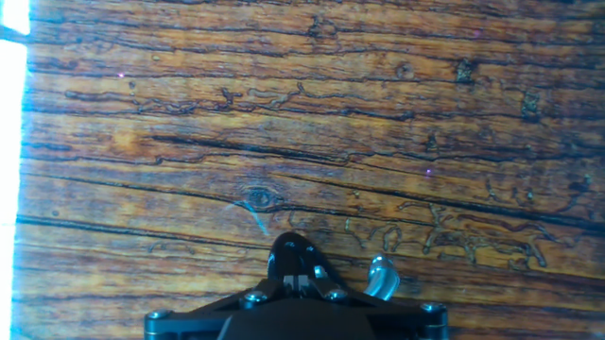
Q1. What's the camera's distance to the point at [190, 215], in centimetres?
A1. 41.4 cm

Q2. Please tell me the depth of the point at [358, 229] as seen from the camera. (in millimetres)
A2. 430 mm

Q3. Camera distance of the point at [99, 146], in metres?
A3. 0.401 m

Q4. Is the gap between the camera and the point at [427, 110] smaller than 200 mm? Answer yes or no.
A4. no

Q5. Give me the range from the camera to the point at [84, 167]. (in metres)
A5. 0.401 m

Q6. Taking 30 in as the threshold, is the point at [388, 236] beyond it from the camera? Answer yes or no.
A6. no

